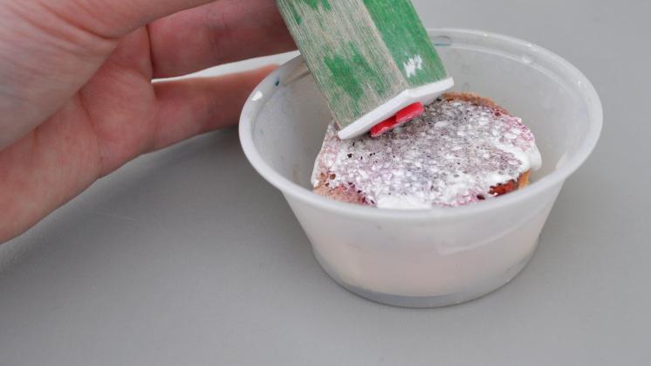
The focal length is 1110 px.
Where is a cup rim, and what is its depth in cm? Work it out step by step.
Location: (433, 213)
Edge pixels: (250, 161), (600, 129)
Size in the image = √((600 − 250)² + (161 − 129)²) = 351 px
Actual size ≈ 7.0 cm
Depth = focal length × actual size ÷ size in the image = 1110 × 7.0 ÷ 351 = 22.1 cm
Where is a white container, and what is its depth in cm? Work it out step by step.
Location: (443, 231)
Edge pixels: (291, 208), (598, 134)
Size in the image = √((598 − 291)² + (208 − 134)²) = 316 px
Actual size ≈ 6.6 cm
Depth = focal length × actual size ÷ size in the image = 1110 × 6.6 ÷ 316 = 23.2 cm
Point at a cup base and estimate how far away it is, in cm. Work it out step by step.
Location: (429, 298)
Edge pixels: (330, 277), (527, 263)
Size in the image = √((527 − 330)² + (277 − 263)²) = 197 px
Actual size ≈ 4.2 cm
Depth = focal length × actual size ÷ size in the image = 1110 × 4.2 ÷ 197 = 23.7 cm
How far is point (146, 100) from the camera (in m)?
0.280
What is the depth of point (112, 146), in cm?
27.0
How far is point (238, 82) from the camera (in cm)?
29.7
